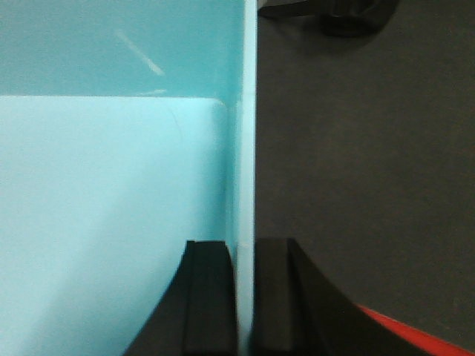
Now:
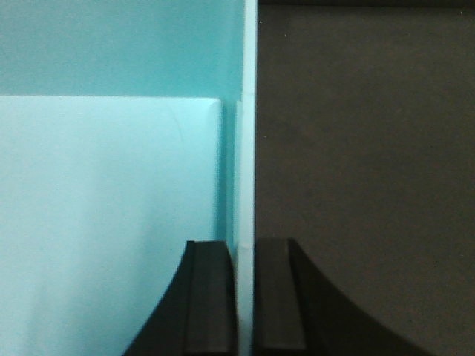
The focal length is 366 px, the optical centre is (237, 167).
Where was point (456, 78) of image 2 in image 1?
[466, 69]
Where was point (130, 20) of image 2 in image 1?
out of view
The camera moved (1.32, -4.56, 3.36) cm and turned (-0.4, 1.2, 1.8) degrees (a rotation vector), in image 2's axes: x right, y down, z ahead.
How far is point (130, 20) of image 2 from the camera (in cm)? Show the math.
Same point in image 1: out of view, so can't triangulate
Depth ≈ 22.1 cm
